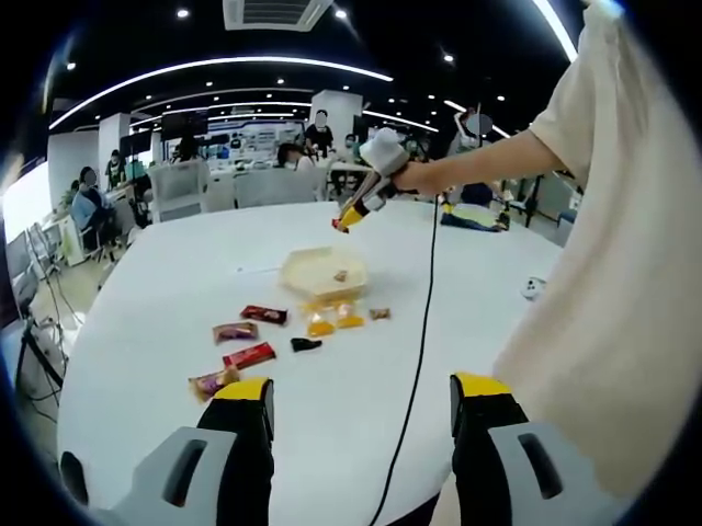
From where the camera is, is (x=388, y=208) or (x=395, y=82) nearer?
(x=388, y=208)

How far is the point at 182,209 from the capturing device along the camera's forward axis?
1443 millimetres

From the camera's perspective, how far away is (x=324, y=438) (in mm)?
236

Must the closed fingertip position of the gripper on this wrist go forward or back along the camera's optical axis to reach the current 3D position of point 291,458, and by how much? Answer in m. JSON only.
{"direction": "forward", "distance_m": 0.080}

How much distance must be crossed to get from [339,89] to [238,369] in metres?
5.990

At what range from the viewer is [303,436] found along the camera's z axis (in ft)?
0.769

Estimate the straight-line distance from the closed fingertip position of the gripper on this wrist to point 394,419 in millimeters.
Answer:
217

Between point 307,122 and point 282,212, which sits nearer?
point 282,212

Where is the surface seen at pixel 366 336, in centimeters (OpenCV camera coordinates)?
(1.8, 11.9, 40.6)

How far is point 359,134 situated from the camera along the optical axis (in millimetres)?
3502

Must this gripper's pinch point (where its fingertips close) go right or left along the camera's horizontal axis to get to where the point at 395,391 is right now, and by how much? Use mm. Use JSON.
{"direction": "right", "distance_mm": 60}

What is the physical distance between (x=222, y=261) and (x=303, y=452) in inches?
20.92

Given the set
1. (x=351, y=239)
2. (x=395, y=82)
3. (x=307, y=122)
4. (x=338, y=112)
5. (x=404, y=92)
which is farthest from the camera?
(x=307, y=122)

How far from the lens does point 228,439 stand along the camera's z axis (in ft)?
0.172

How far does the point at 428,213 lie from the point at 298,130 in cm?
554.0

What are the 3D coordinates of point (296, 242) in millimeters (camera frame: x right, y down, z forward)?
(-190, -89, 716)

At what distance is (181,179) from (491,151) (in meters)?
1.924

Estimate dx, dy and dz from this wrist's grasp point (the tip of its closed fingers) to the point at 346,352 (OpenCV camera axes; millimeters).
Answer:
(-15, 85, 246)

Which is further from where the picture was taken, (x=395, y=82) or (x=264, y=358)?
(x=395, y=82)

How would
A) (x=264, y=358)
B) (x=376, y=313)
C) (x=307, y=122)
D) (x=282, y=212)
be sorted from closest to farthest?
(x=264, y=358)
(x=376, y=313)
(x=282, y=212)
(x=307, y=122)

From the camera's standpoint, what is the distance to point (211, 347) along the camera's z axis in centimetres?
32.7

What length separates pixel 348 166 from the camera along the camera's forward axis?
3.239 m

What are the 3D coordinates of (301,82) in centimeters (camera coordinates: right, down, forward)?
(-128.2, -433.5, 394.9)

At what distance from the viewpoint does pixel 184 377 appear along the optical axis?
0.263 metres

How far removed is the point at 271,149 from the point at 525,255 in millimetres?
6093

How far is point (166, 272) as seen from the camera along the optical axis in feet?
1.597

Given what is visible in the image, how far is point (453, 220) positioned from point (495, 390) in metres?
1.137
